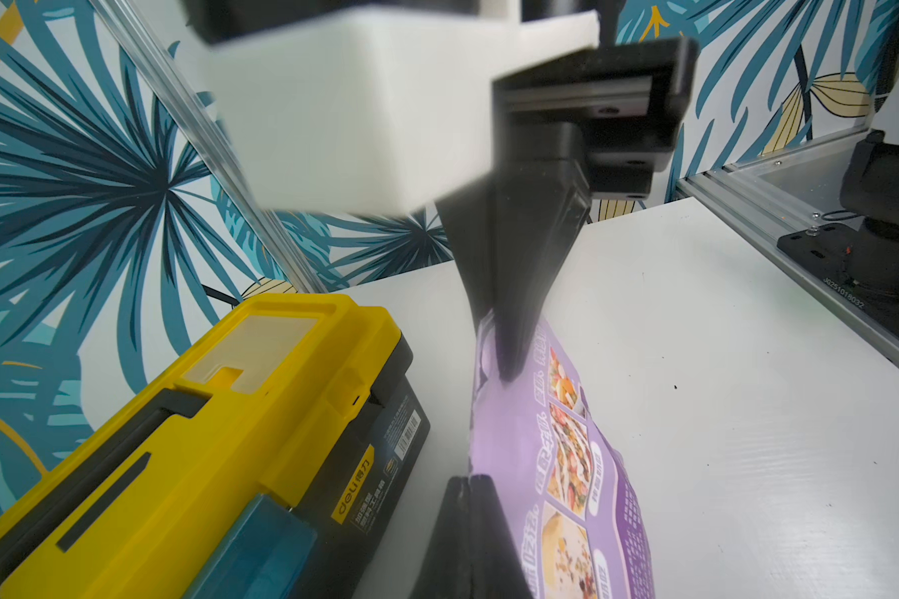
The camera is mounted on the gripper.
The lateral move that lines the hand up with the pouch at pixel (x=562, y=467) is 4 cm right.
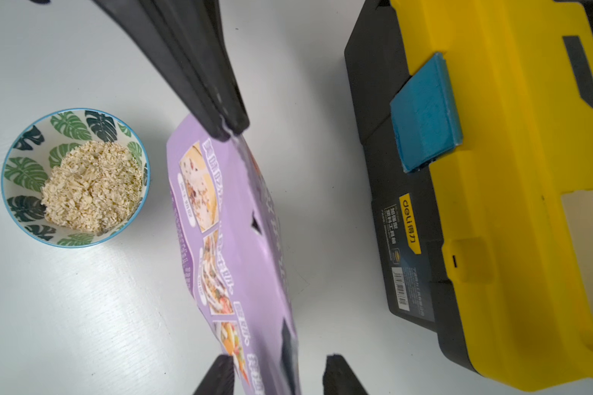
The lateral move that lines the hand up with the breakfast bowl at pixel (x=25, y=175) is 24 cm left.
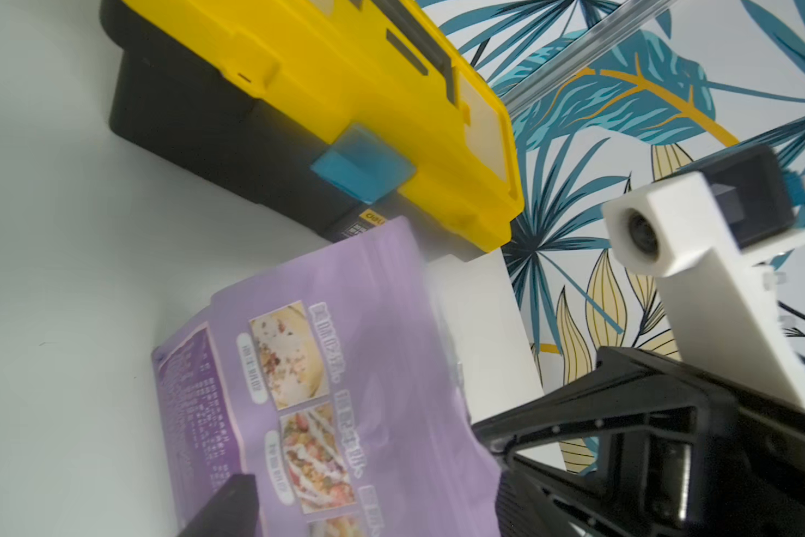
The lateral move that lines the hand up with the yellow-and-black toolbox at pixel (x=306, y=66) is 4 cm left.
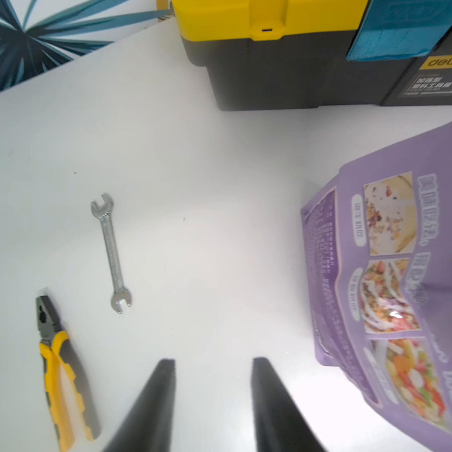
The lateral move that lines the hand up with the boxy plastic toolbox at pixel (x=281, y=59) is 6 cm right.
